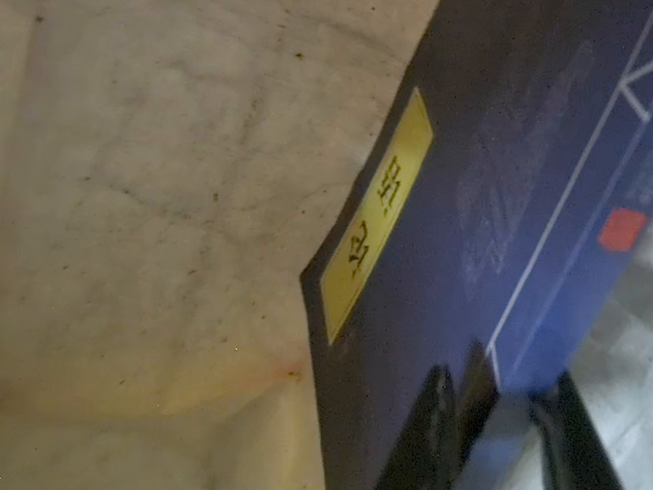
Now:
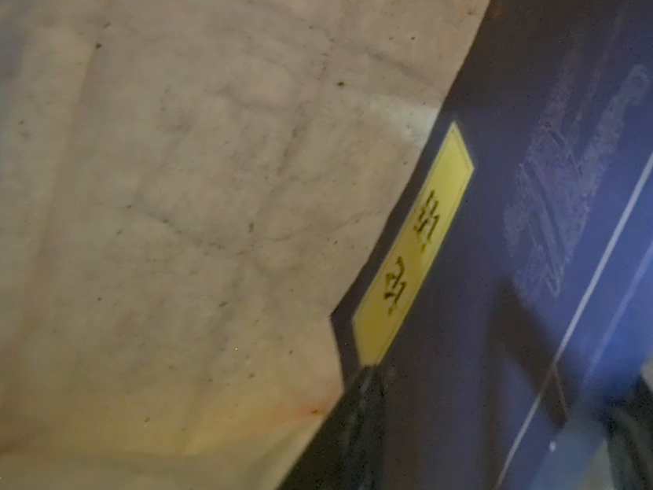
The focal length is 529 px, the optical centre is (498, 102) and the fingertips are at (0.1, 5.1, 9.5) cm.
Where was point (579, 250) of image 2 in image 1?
[521, 229]
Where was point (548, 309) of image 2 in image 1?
[491, 285]
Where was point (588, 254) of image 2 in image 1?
[529, 234]
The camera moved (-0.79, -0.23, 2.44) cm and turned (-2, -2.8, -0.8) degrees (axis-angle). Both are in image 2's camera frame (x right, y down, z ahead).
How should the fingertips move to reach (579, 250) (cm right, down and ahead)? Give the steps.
Same point in image 1: (521, 229)
Lens distortion: small
Without the rotation = (521, 229) rotated by (2, 2.8, 0.8) degrees = (545, 210)
Shift in y = 210 - 250 = -40 px
Pixels from centre = 210 - 102 = 108 px
Depth = (focal length * move down - pixels from centre * move ahead) / shift = (529 * (-0.23) - 108 * 2.44) / (-40) = (-121.67 - 263.52) / (-40) = -385.19 / (-40) = 9.6 cm
Right of the camera: about 1.5 cm
Down from the camera: about 2.5 cm
Offset = (right, down, depth) - fingertips = (1.5, 2.5, 9.6) - (0.1, 5.1, 9.5) = (1.4, -2.6, 0.1) cm
Between the fingers? no
